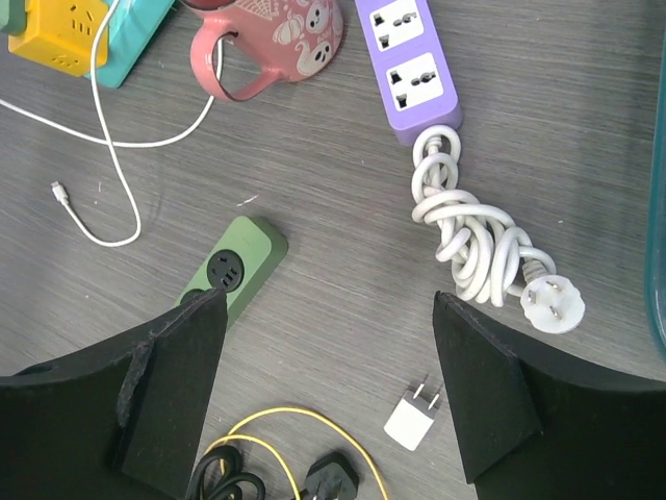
Question: Current distance from fingertips to the white charger, in centimeters? Leave out the unit.
Answer: 18.7

Question: Current distance from fingertips to the teal box near (137, 20), in centimeters? Leave out the unit.
Answer: 37.5

Question: Current distance from fingertips to the yellow cube, in centimeters? Leave out the unit.
Answer: 36.8

